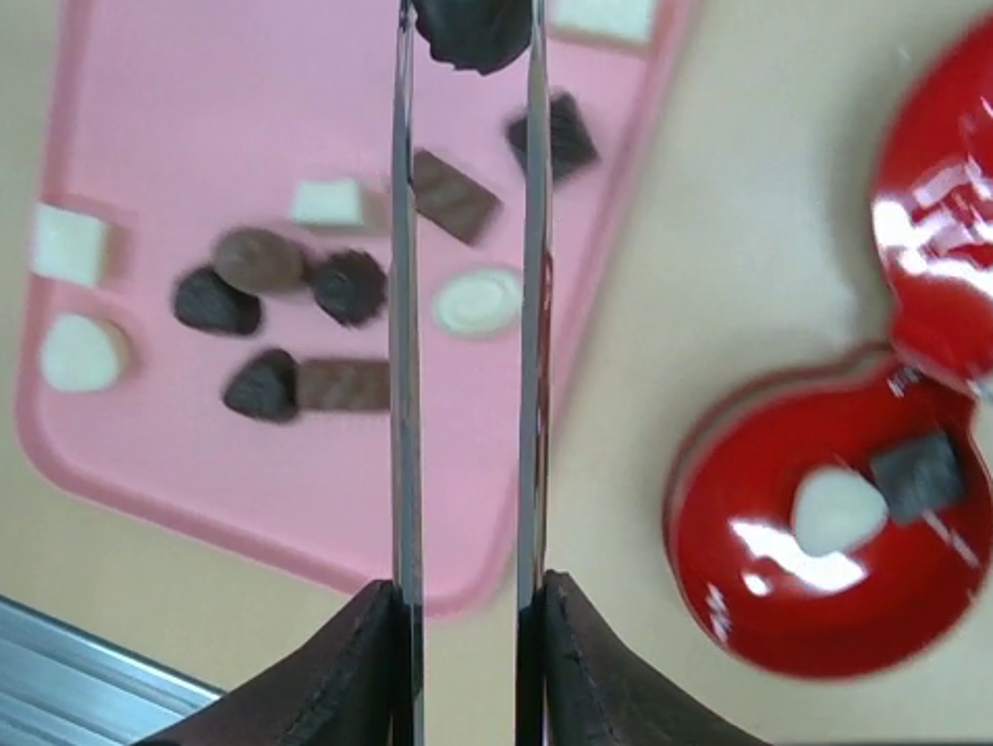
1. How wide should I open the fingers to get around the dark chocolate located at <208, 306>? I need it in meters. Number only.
0.02
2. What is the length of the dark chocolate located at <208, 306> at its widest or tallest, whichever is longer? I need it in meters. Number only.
0.03
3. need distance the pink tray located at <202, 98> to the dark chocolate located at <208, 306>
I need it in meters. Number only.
0.08
